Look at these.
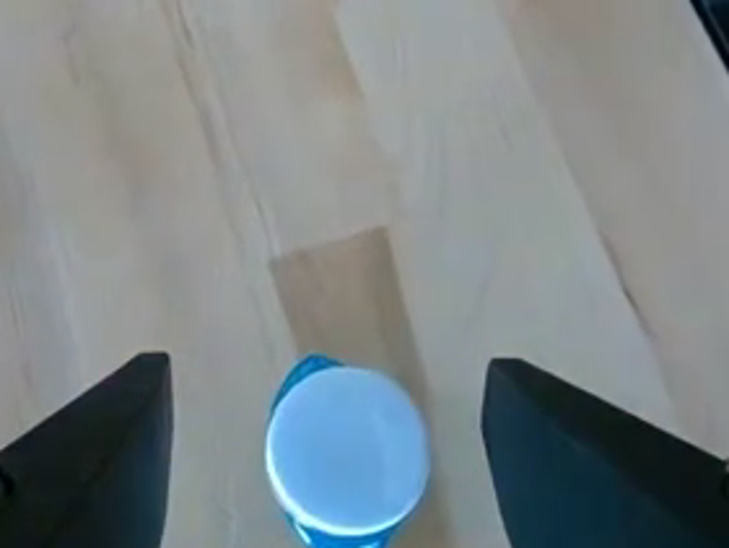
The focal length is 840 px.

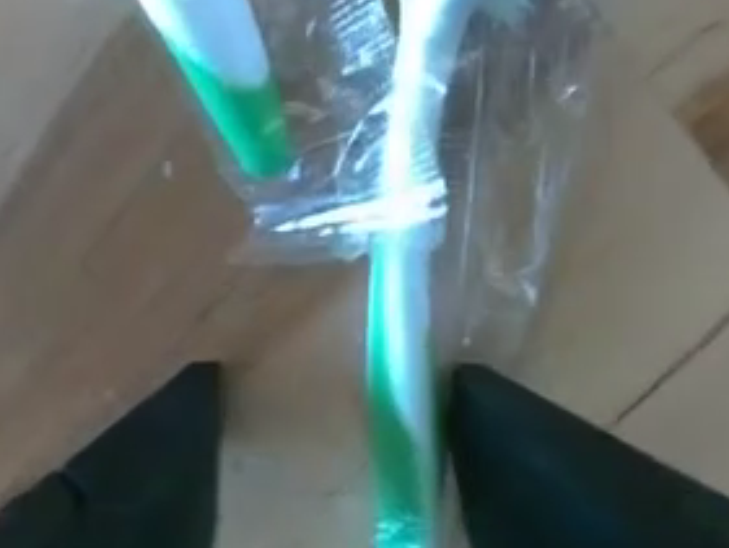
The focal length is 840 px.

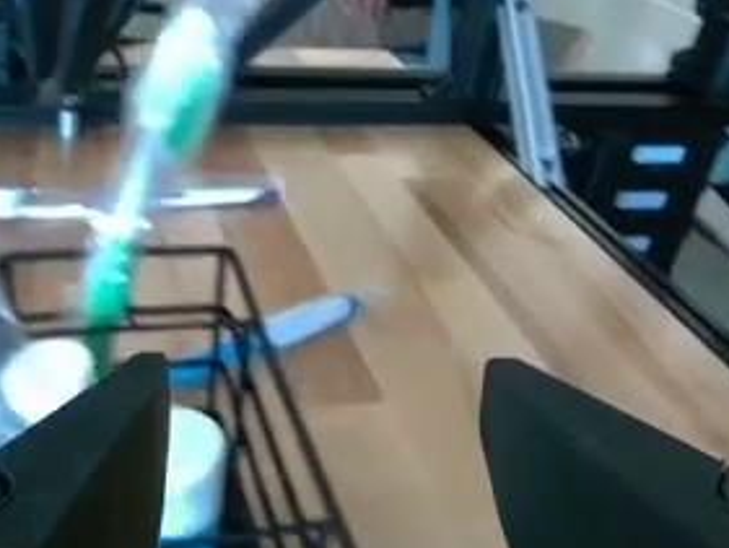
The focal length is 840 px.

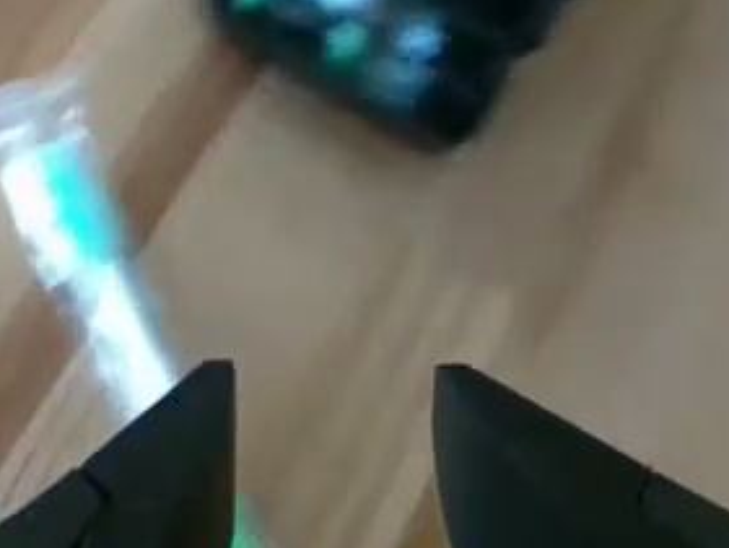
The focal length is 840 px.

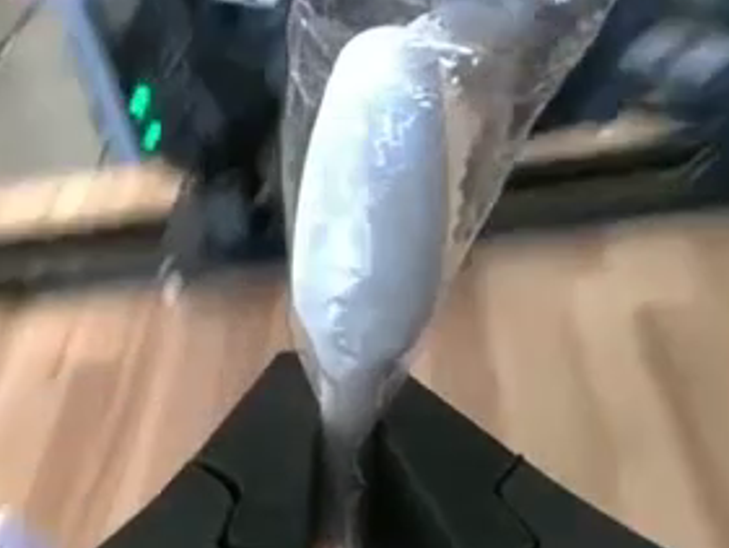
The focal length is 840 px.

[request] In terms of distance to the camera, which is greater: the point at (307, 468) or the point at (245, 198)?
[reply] The point at (245, 198).
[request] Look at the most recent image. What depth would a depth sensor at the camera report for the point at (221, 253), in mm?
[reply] 657 mm.
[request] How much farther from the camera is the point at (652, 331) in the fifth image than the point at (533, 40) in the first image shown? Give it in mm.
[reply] 313 mm.
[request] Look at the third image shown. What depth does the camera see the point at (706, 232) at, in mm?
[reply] 2587 mm.
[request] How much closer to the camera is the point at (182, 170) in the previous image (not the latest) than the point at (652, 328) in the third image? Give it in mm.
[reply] 247 mm.
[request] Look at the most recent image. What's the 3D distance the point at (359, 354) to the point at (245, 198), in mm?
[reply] 536 mm.
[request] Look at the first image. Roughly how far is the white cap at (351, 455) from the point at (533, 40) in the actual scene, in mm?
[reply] 159 mm.
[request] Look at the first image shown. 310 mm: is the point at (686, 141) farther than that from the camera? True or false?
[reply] False.
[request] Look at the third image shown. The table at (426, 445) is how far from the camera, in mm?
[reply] 356 mm.
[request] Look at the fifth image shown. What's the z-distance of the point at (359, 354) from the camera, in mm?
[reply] 90 mm.
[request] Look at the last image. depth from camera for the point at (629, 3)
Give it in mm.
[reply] 530 mm.
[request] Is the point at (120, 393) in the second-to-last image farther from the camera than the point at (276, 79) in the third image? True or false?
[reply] False.
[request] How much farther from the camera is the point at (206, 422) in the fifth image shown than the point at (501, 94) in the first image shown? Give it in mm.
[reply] 311 mm.
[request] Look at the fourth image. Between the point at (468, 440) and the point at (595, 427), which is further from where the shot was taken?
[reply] The point at (595, 427).
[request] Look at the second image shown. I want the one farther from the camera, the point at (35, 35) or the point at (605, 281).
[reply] The point at (605, 281).
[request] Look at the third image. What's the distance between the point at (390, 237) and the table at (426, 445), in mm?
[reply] 173 mm.
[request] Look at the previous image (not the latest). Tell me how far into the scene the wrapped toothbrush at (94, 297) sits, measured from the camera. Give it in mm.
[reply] 200 mm.
